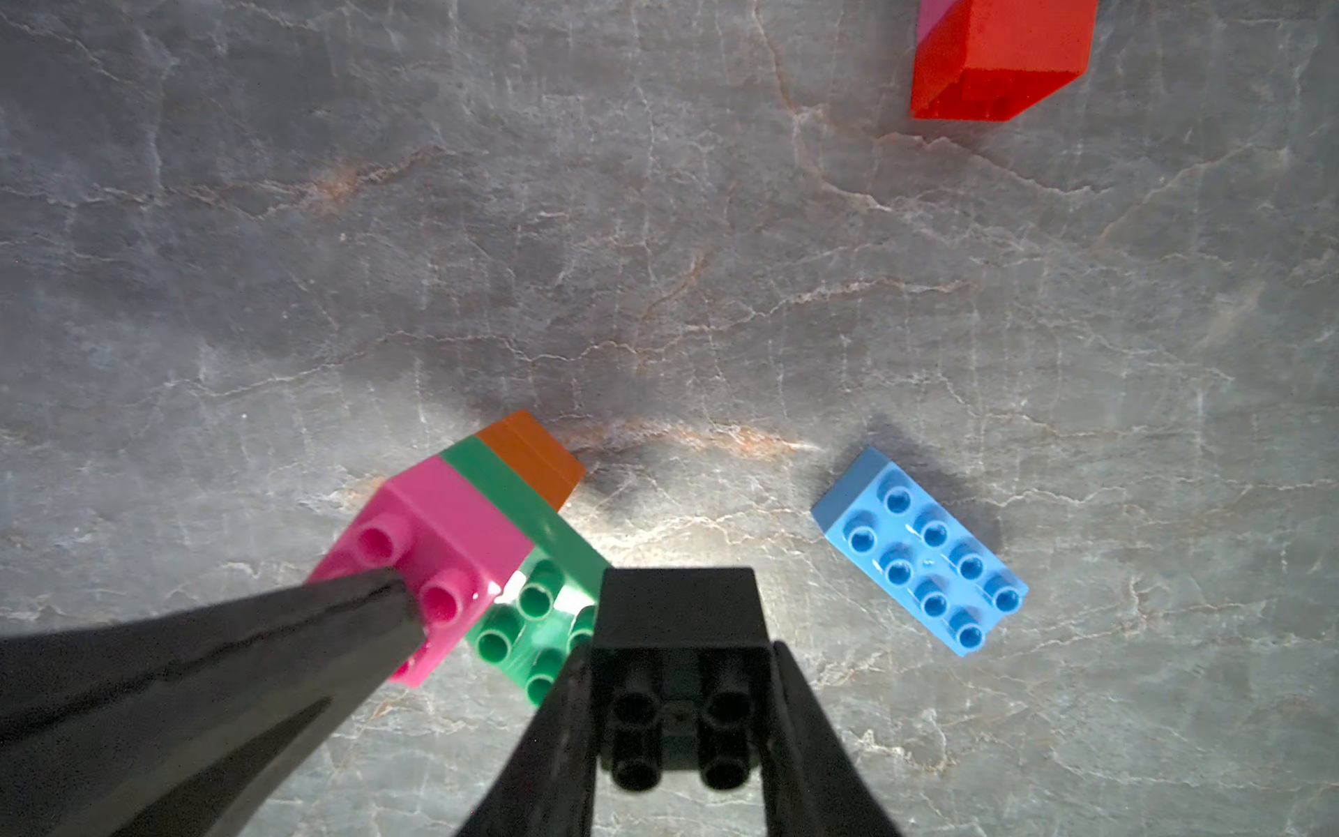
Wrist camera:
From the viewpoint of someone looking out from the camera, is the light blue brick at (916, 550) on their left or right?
right
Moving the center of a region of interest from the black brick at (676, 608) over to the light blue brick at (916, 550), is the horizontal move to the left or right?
right
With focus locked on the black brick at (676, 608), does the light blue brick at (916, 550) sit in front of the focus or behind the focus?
behind the focus
